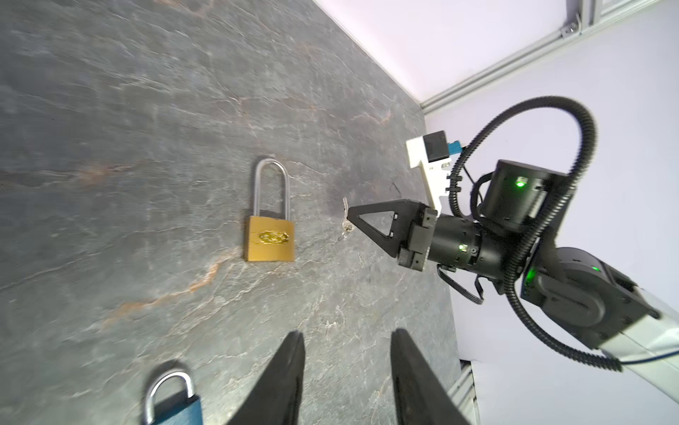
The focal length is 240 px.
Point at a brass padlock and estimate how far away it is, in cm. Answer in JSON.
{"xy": [270, 241], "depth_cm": 26.1}
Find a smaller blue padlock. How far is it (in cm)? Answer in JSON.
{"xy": [176, 404], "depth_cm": 18.8}
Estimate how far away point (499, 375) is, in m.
0.609
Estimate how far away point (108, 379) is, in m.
0.167
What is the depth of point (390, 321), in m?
0.421
